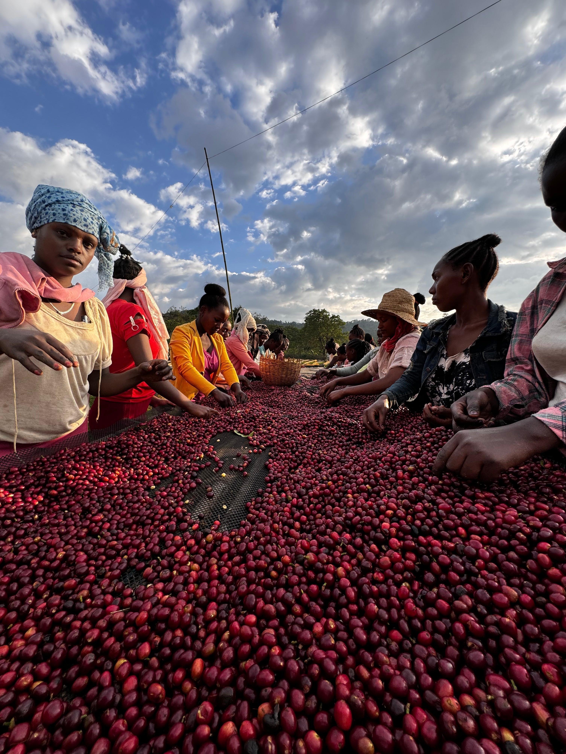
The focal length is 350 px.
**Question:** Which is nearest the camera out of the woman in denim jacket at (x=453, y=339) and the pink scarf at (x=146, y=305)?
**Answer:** Comparing how far the woman in denim jacket at (x=453, y=339) and the pink scarf at (x=146, y=305) are from the camera, the nearer is the woman in denim jacket.

